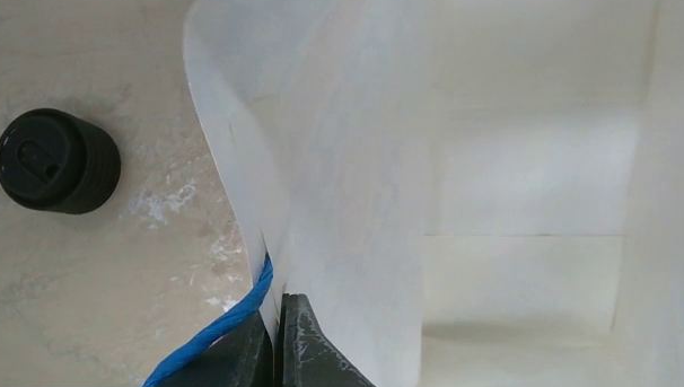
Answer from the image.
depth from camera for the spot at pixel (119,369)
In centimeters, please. roughly 42.4 cm
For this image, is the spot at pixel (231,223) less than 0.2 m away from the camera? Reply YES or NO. NO
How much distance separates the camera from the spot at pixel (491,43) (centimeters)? roughly 35.0 cm
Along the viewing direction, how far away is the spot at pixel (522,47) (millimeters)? roughly 354 mm
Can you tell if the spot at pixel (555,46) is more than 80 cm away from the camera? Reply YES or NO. NO
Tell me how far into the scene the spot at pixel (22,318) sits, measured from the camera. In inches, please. roughly 17.2 in
